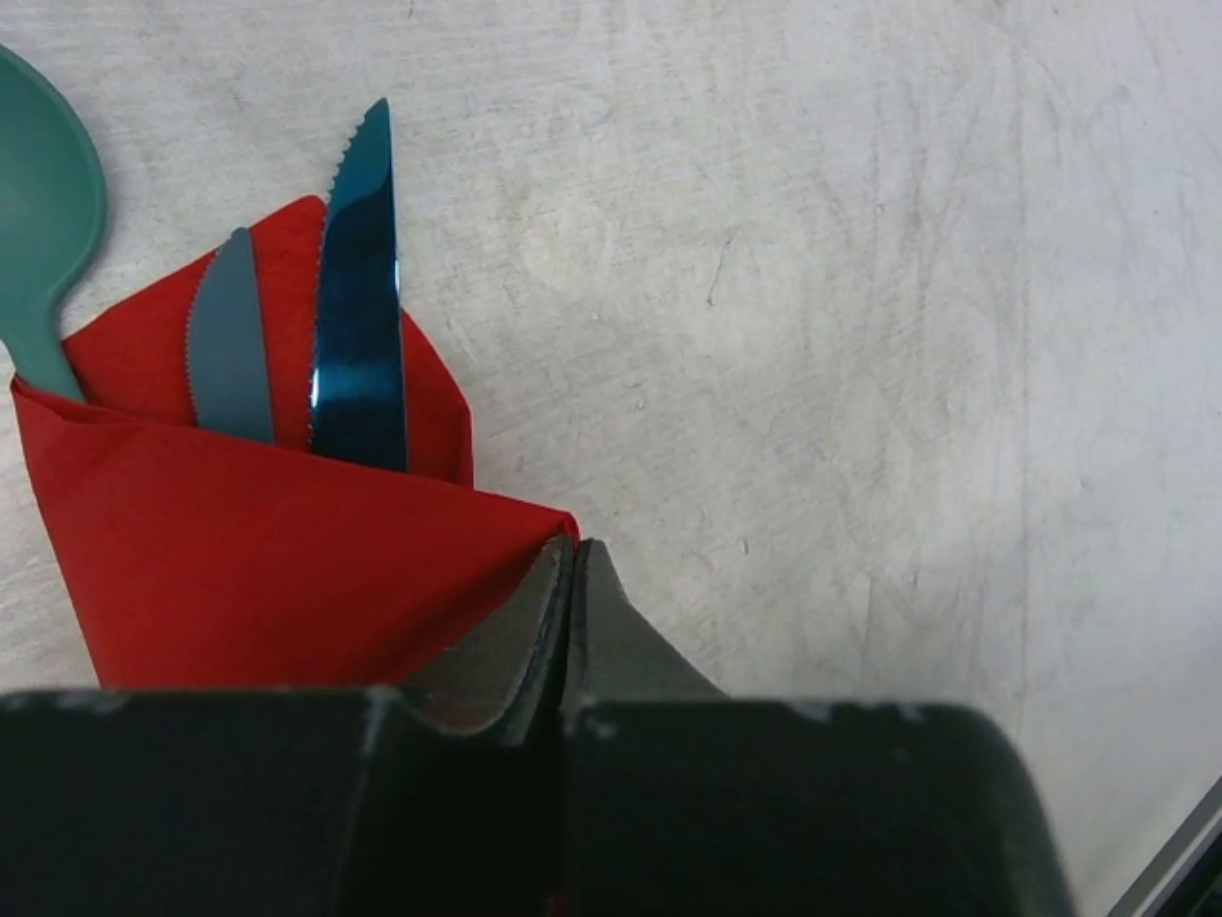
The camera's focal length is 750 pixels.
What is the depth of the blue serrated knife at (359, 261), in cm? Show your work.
True size ≈ 7.1 cm
Endpoints: (359, 127), (359, 463)
Apparent size = 463 - 127 = 336 px
Depth = focal length · true size / apparent size = 750 · 7.1 / 336 = 15.8 cm
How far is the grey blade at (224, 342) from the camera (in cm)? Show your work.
True size ≈ 3.4 cm
Endpoints: (215, 258), (234, 434)
Apparent size = √((234 - 215)² + (434 - 258)²) = 177 px
Depth = focal length · true size / apparent size = 750 · 3.4 / 177 = 14.4 cm
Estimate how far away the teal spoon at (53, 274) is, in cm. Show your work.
True size ≈ 5.3 cm
Endpoints: (53, 88), (53, 390)
Apparent size = 390 - 88 = 302 px
Depth = focal length · true size / apparent size = 750 · 5.3 / 302 = 13.2 cm
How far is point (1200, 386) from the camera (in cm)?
33.9
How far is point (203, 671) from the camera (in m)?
0.14
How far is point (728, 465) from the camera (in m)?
0.21
